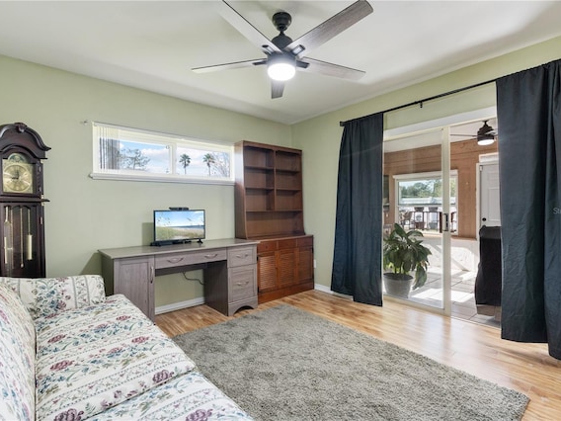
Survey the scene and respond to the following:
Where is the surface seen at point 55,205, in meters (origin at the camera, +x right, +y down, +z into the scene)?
(-2.15, -0.05, 2.77)

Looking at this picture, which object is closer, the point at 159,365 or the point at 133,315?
the point at 159,365

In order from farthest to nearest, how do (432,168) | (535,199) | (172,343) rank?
(432,168)
(535,199)
(172,343)

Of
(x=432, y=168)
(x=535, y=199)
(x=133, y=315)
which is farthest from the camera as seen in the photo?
(x=432, y=168)

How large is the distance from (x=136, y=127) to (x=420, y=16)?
2.89 meters

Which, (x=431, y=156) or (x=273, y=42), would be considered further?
(x=431, y=156)

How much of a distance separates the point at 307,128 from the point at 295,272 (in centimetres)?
218

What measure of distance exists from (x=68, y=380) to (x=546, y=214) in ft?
10.9

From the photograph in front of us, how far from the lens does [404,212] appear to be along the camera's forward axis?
12.1ft

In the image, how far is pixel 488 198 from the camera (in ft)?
16.0

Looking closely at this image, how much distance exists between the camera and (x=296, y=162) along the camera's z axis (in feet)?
15.2

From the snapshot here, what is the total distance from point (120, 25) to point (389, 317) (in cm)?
366

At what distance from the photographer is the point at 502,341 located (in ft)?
8.82

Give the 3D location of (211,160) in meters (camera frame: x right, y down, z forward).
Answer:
(-0.93, -0.67, 3.96)

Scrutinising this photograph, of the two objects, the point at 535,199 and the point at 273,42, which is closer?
the point at 273,42

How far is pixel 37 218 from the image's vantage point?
2.38 m

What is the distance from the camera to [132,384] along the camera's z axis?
1275mm

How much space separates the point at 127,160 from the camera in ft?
10.8

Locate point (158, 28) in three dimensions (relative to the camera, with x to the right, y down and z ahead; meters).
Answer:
(-0.93, -1.39, 2.23)

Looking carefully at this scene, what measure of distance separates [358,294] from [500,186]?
1926 millimetres

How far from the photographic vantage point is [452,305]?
3627 mm

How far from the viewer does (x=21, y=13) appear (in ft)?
6.62

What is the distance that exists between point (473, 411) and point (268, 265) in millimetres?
2491
